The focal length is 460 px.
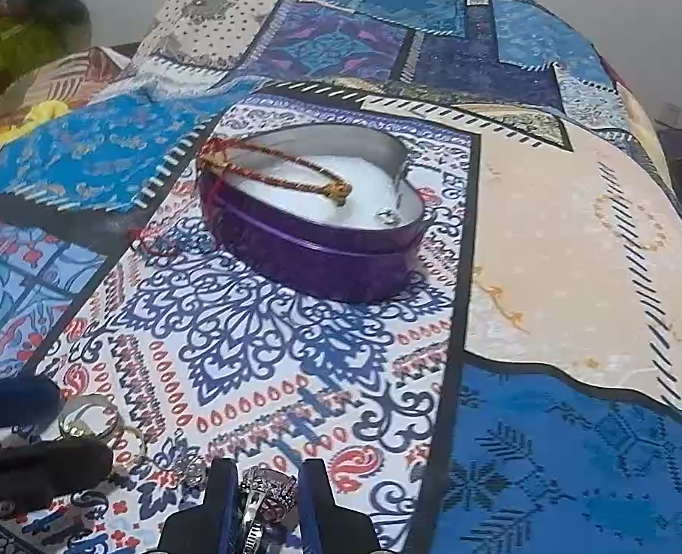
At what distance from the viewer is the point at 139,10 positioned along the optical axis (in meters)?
1.405

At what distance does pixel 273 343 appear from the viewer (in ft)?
0.540

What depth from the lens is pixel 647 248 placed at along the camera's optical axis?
0.240m

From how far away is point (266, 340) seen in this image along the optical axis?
0.541 feet

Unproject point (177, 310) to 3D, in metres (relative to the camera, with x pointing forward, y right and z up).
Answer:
(0.175, -0.064, -0.012)

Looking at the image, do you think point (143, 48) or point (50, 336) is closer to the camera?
point (50, 336)

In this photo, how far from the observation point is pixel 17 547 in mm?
95

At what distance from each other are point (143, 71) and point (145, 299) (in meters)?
0.463

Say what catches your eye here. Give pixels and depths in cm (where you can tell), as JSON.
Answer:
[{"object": "purple heart-shaped tin", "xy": [313, 224], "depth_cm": 16.8}, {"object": "silver ring", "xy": [264, 509]}, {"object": "red-and-gold cord bracelet", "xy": [274, 163]}]

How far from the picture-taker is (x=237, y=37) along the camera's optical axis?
58.4 cm

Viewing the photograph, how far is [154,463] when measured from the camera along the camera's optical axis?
12.9 centimetres

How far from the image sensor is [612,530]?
104 millimetres

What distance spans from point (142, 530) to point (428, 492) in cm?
8.3

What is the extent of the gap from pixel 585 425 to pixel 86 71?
1.184 metres

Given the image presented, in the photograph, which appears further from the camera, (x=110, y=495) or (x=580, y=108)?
(x=580, y=108)

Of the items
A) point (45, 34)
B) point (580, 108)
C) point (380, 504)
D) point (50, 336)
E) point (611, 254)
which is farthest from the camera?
point (45, 34)

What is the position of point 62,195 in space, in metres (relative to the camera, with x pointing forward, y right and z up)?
(0.255, -0.173, 0.059)

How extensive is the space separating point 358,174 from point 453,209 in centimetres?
5.6
